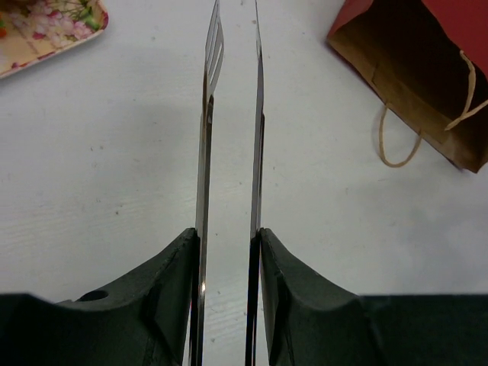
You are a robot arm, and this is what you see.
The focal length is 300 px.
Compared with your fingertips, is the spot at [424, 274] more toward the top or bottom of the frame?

bottom

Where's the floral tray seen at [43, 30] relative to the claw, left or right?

left

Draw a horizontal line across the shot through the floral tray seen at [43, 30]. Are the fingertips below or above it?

below

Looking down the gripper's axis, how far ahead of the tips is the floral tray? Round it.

19 cm

